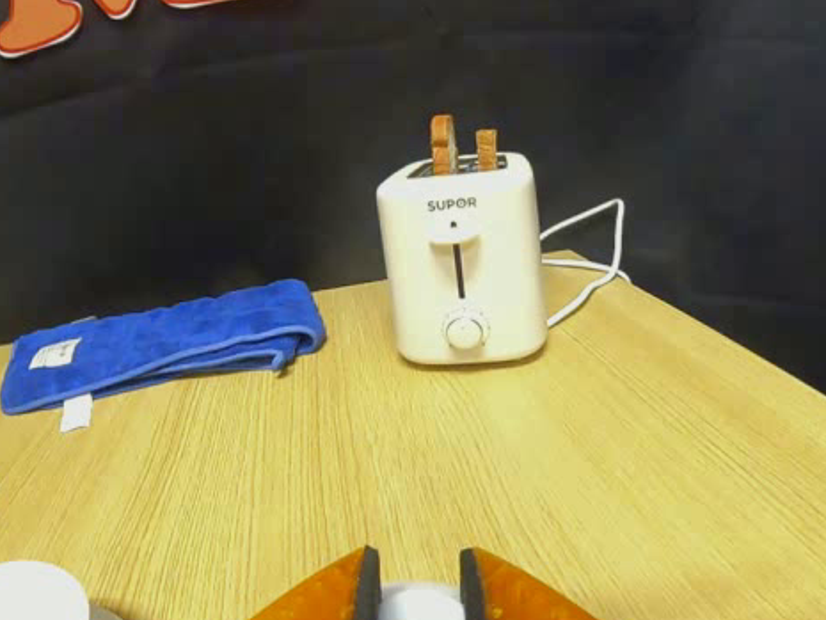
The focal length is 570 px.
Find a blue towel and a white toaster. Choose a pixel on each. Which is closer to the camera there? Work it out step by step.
Blue towel: pixel (244, 329), depth ≈ 53.8 cm
White toaster: pixel (457, 217), depth ≈ 41.3 cm
Compare the depths: 41.3 < 53.8
Answer: white toaster
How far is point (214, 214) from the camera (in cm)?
61.2
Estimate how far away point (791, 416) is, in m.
0.307
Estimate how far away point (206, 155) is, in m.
0.579
